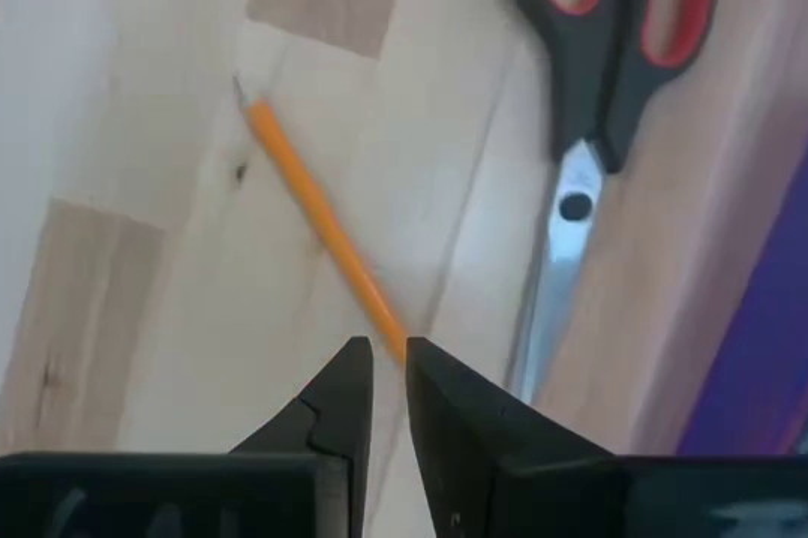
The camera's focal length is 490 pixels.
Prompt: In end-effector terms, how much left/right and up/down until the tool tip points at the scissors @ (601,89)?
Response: 0.077 meters to the right, 0.056 meters up

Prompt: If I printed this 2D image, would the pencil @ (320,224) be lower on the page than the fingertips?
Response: no

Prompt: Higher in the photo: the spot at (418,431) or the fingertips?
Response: the fingertips

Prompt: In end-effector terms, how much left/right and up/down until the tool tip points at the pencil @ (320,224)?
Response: 0.018 meters to the left, 0.014 meters up

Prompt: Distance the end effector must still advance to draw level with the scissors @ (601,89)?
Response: approx. 0.078 meters

